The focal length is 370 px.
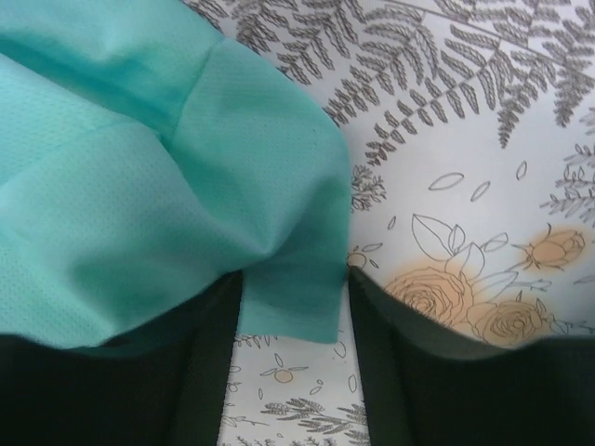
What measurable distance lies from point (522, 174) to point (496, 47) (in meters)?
0.045

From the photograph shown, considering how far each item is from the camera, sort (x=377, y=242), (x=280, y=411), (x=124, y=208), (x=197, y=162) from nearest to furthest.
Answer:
(x=124, y=208), (x=197, y=162), (x=377, y=242), (x=280, y=411)

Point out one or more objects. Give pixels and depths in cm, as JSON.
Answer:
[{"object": "teal t-shirt", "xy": [139, 186], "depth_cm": 9.9}]

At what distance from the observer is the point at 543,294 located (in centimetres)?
15.2

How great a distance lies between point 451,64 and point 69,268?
0.129m

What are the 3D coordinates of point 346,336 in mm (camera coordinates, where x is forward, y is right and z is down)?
(168, 22, 51)

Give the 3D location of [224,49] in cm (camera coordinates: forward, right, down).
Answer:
(10.9, -2.2, -5.3)

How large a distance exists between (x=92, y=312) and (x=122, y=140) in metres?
0.054

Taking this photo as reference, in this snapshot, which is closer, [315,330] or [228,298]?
[228,298]

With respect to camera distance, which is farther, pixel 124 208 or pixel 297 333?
pixel 297 333

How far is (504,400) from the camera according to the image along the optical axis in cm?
4.1

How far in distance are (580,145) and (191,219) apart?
0.431 feet

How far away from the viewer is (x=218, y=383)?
0.102 meters

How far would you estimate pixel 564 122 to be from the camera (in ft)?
0.394

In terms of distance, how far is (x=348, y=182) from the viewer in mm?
130

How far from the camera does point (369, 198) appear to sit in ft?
0.445

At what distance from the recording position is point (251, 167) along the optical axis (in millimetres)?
118

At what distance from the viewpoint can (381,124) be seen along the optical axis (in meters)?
0.123
